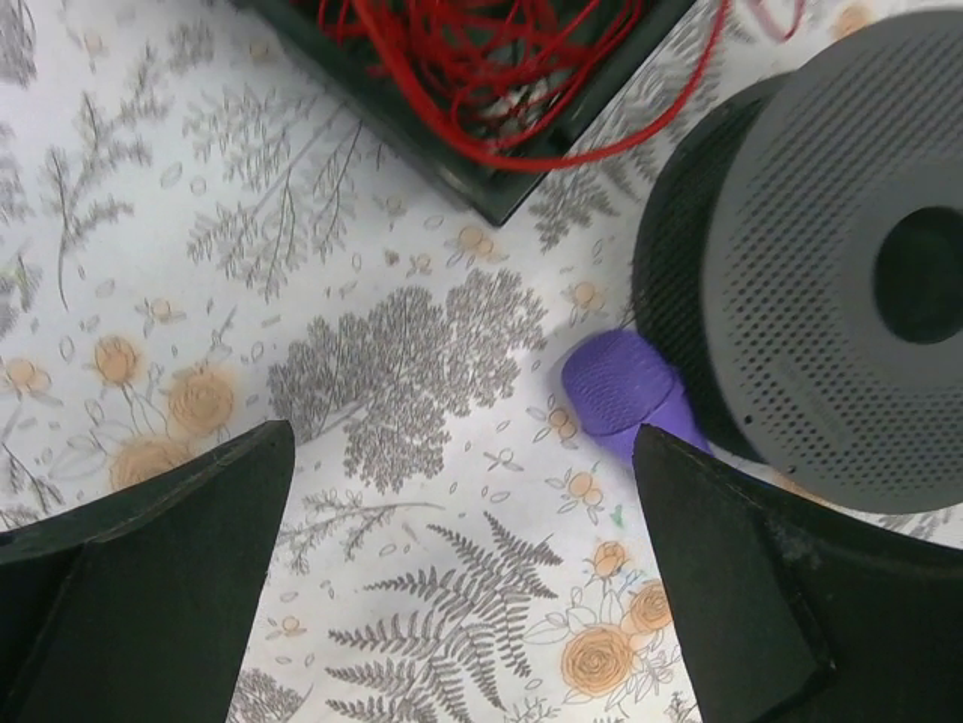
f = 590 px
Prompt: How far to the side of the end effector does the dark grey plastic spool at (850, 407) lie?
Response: right 15.5 cm

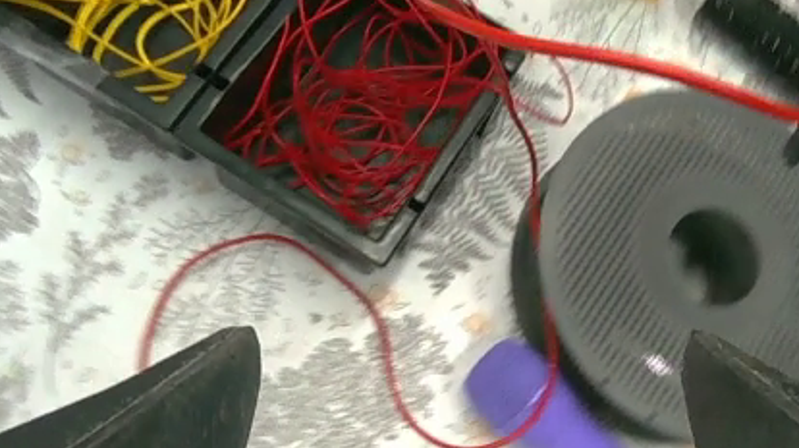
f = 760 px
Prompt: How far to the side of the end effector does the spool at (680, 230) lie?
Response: right 11.5 cm

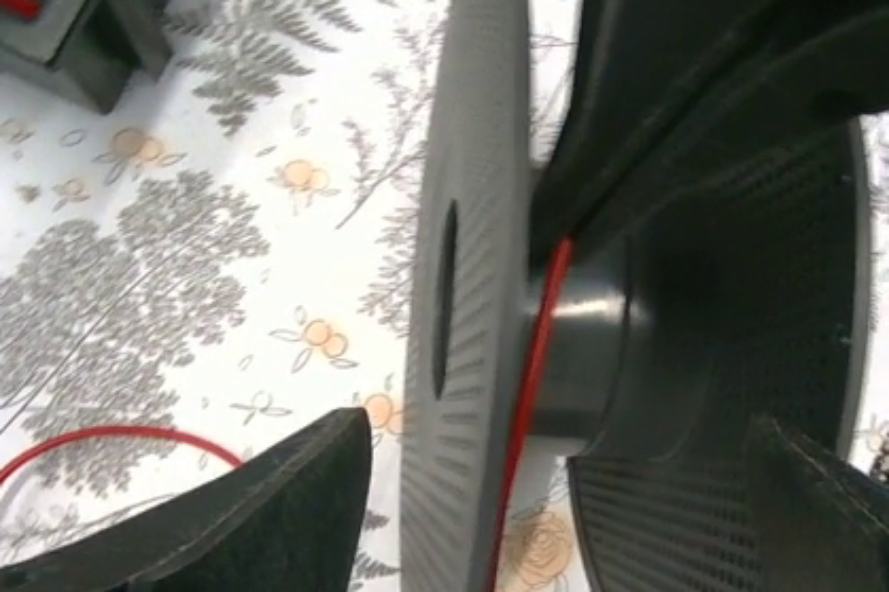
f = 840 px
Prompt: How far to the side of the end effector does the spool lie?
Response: right 3.8 cm

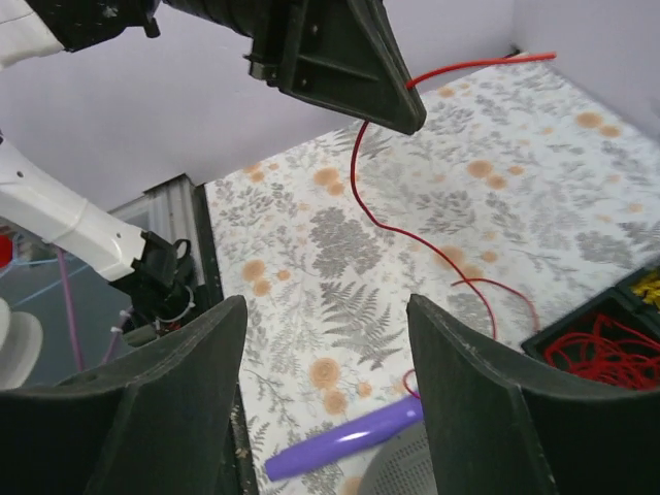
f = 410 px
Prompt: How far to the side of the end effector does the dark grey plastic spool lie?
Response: right 6.7 cm

